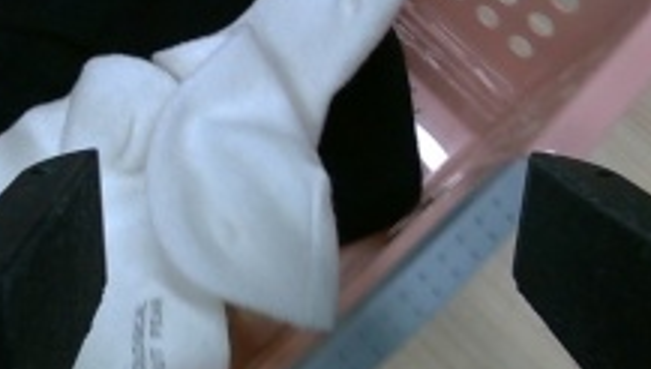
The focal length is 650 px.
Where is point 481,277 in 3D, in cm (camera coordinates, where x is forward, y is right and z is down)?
(23.1, 5.2, 3.1)

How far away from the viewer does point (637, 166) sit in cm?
24.5

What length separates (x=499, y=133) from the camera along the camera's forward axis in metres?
0.209

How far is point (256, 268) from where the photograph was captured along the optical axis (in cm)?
14.8

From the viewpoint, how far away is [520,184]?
0.151 meters

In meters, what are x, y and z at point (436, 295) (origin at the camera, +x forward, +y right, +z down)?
(0.145, 0.023, 0.024)

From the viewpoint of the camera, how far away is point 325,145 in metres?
0.221

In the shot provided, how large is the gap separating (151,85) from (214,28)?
48mm

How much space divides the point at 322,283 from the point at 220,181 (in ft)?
0.110

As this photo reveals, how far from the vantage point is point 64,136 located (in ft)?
0.584

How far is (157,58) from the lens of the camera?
0.615 ft

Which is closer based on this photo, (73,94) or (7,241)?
(7,241)

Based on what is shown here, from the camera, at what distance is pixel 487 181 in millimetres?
157

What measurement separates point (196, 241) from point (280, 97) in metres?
0.044

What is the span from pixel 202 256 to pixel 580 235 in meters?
0.088

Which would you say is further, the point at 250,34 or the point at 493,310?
the point at 493,310

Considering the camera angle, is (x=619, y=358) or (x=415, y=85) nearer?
(x=619, y=358)

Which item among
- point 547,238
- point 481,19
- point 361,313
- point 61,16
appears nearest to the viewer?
point 547,238

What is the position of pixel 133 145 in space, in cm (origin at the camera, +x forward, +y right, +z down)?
(17.1, -5.2, -1.0)

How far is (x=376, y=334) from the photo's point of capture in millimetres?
141

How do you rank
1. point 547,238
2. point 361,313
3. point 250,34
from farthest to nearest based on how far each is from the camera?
point 250,34 → point 361,313 → point 547,238

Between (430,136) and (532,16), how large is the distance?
2.08 inches
